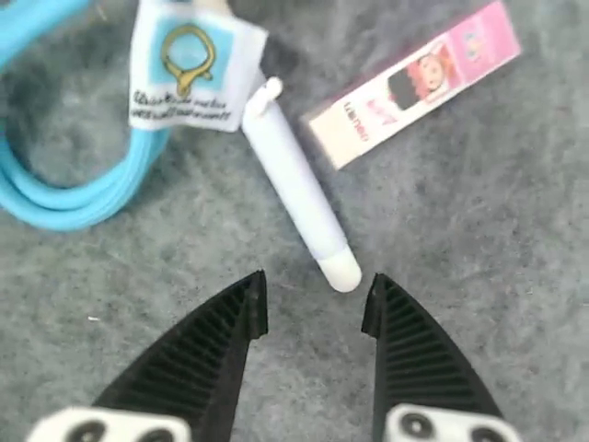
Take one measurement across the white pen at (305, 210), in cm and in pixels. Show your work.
True size ≈ 6.8 cm
Edge pixels: (256, 92), (340, 292)
Apparent size = √((340 − 256)² + (292 − 92)²) = 217 px
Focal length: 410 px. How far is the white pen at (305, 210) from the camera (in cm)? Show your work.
Distance from the camera = focal length × true size ÷ apparent size = 410 × 6.8 ÷ 217 = 12.8 cm
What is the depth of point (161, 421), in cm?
7.2
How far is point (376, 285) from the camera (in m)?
0.127
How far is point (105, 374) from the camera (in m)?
0.140
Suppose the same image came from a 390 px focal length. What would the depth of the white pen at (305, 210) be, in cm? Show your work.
Distance from the camera = focal length × true size ÷ apparent size = 390 × 6.8 ÷ 217 = 12.2 cm
